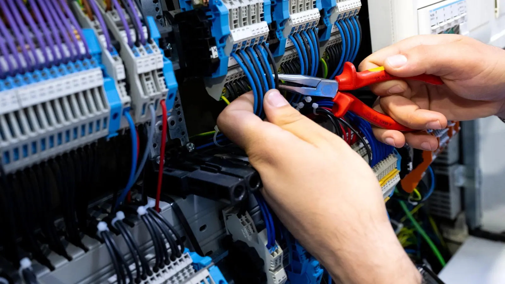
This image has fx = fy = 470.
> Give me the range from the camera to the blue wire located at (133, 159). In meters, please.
I'd say 0.470 meters.
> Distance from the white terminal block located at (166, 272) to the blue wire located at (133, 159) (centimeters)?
The distance is about 12.3 centimeters.
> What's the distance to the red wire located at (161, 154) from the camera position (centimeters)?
Around 49.7 centimeters.
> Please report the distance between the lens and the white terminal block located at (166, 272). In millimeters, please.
Roughly 486 millimeters from the viewpoint.
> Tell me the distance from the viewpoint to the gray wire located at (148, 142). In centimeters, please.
Somewhere near 47.2 centimeters.
